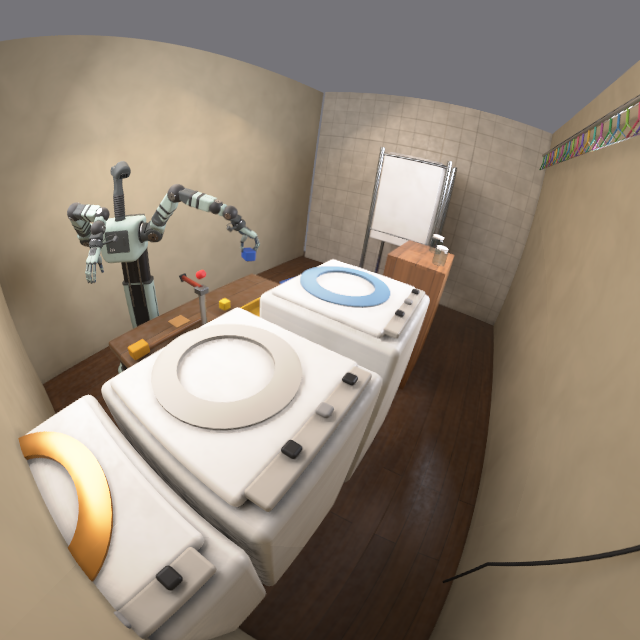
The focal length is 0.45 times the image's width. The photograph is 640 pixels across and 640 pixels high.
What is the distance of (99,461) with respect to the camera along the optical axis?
415 millimetres

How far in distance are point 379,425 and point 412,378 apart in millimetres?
988

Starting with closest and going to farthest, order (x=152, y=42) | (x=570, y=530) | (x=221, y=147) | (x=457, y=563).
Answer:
(x=570, y=530), (x=457, y=563), (x=152, y=42), (x=221, y=147)

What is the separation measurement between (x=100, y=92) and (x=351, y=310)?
240.6 centimetres

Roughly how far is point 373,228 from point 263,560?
3012 millimetres

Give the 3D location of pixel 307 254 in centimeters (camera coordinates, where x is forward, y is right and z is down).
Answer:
(467.8, -20.6, -107.7)

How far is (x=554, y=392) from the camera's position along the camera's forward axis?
1.123m

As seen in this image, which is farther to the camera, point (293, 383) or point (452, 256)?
point (452, 256)

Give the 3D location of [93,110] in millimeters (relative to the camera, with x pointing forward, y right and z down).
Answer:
(1259, -1669, -1544)

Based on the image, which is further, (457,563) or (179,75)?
(179,75)

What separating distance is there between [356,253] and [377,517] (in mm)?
3566

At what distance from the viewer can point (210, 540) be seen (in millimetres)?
372

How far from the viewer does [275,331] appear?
0.889 m

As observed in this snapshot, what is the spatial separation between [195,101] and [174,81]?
12.35 inches

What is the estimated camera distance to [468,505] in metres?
1.411

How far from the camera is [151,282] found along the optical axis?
1.620 m

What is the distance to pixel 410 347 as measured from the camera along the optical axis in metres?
1.267

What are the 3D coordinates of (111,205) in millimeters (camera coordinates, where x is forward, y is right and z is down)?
(1795, -1690, -928)

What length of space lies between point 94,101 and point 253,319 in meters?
2.177

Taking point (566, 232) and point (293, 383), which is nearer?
point (293, 383)

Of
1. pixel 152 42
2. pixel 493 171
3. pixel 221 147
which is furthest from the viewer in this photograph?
pixel 493 171

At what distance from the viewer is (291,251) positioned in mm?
4445

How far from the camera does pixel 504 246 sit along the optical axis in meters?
3.066
